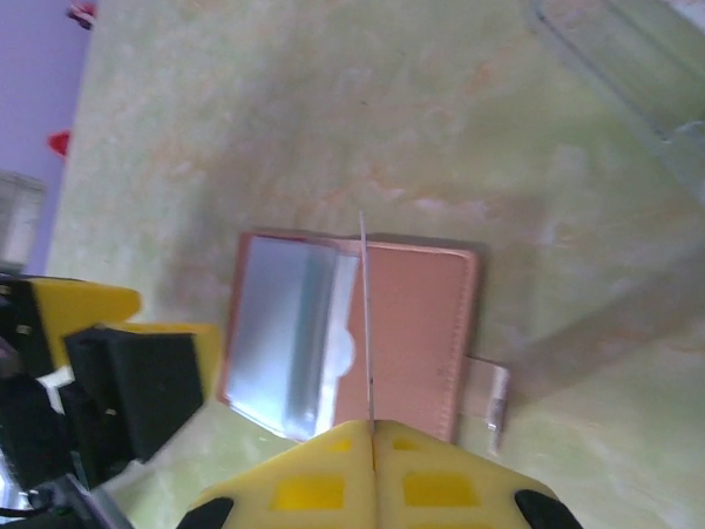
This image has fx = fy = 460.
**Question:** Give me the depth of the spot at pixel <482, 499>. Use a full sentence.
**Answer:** The z-distance from the camera to the spot at pixel <482, 499> is 0.062 m.

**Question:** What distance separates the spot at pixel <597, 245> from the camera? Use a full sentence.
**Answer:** From where the picture was taken, the spot at pixel <597, 245> is about 0.152 m away.

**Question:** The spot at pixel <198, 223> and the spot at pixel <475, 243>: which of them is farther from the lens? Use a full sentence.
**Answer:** Looking at the spot at pixel <198, 223> and the spot at pixel <475, 243>, the one further back is the spot at pixel <198, 223>.

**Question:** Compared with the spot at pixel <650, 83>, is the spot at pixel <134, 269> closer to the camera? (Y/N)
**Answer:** N

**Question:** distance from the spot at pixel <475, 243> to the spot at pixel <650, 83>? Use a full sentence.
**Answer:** The vector from the spot at pixel <475, 243> to the spot at pixel <650, 83> has a length of 0.079 m.

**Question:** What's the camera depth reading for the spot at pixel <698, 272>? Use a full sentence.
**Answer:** The range from the camera to the spot at pixel <698, 272> is 0.132 m.

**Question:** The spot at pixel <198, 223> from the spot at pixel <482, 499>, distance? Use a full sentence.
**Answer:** distance from the spot at pixel <198, 223> to the spot at pixel <482, 499> is roughly 0.304 m

